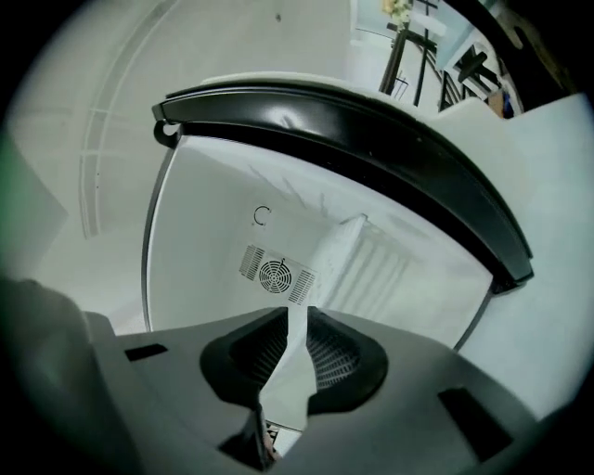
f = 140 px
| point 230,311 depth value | 35.1 cm |
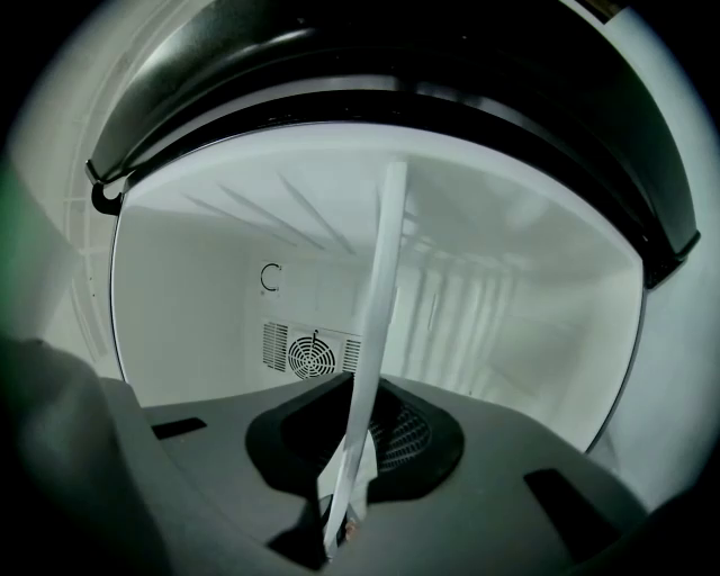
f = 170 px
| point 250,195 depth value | 9.3 cm |
